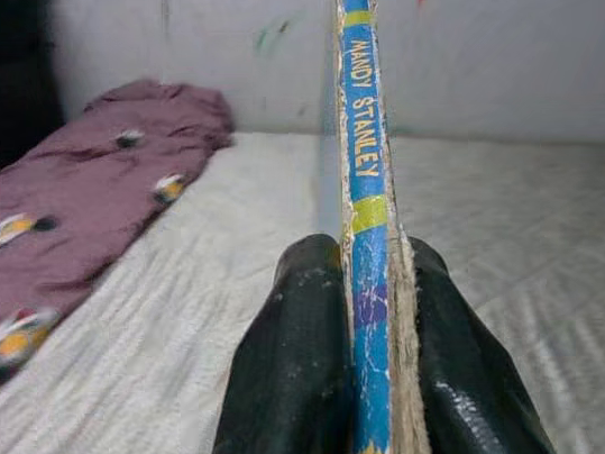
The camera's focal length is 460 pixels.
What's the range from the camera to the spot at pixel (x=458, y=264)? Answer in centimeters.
Around 77.6 cm.

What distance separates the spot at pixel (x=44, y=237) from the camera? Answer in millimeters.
Around 857 mm.

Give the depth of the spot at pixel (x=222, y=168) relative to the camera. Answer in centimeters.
Around 117.6 cm.

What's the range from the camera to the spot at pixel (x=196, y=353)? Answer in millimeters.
Around 614 mm.

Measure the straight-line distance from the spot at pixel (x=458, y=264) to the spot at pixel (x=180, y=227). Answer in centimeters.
Around 53.4 cm.

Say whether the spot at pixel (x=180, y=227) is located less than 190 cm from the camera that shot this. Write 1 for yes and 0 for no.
1

